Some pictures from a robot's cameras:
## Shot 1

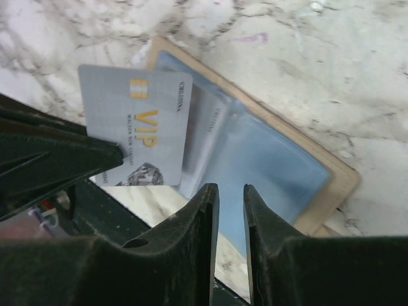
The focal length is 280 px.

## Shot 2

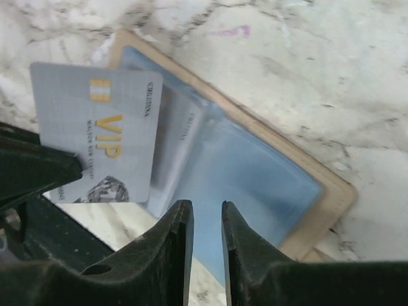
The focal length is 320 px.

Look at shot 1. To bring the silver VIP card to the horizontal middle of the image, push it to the right.
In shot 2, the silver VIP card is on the left.
